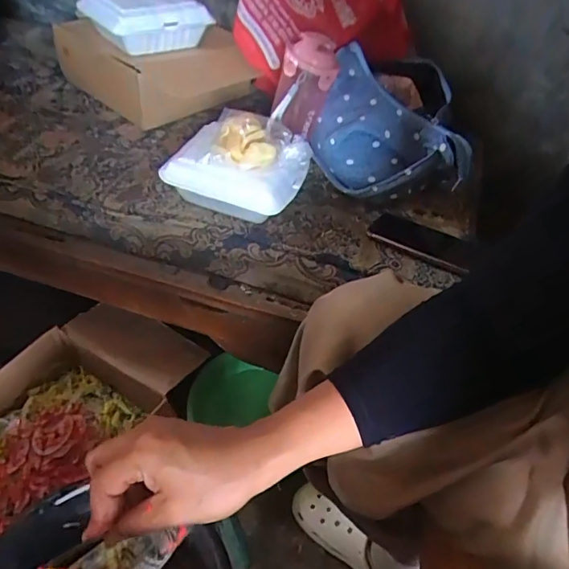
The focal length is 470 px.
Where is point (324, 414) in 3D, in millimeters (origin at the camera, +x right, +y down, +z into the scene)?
(29, 93, 339)

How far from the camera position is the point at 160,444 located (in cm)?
30.5

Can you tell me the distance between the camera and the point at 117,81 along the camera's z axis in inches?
29.52

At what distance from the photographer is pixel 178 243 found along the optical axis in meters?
0.647

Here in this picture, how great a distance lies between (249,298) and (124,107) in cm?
43.3

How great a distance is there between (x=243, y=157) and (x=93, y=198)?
0.749 feet

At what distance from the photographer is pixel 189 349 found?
32.29 inches

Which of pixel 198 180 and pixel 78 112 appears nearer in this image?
pixel 198 180

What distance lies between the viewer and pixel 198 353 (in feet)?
2.674

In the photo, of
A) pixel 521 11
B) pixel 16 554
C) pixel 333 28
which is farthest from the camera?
pixel 333 28

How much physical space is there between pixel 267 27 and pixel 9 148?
0.461 meters

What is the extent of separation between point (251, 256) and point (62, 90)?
50.6cm

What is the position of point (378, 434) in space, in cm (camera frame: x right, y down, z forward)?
(7.2, 11.5, 36.2)

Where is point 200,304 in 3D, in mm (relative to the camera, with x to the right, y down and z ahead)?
(-118, 29, 661)

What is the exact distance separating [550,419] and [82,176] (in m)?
0.671

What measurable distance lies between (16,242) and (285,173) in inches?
15.60

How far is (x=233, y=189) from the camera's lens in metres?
0.626

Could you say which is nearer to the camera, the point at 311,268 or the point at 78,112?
the point at 311,268

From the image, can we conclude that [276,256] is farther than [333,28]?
No

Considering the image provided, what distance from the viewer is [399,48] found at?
0.836 metres

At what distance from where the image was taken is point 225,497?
30.9 cm

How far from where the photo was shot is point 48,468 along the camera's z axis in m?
0.677

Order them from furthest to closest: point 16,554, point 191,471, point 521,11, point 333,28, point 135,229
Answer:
point 333,28 > point 521,11 > point 135,229 > point 16,554 > point 191,471
